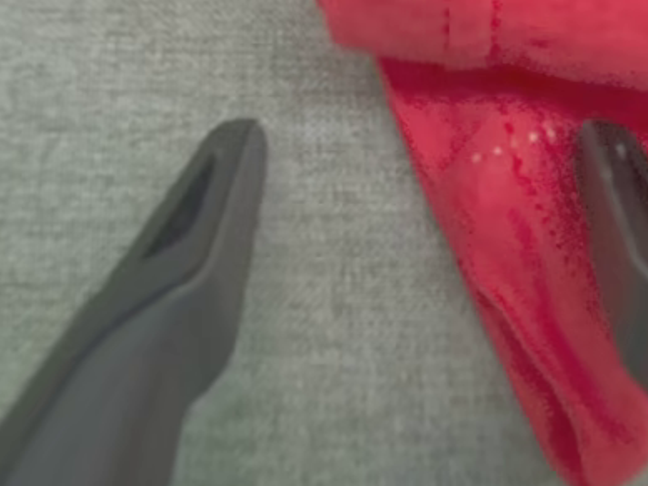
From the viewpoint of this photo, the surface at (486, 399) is 109 millimetres away.
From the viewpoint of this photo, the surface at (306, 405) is 109 millimetres away.
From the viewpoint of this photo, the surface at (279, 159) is 114 millimetres away.
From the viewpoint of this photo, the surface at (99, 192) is 114 millimetres away.
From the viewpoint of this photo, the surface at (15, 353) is 112 millimetres away.
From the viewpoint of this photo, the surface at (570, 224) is 104 millimetres away.
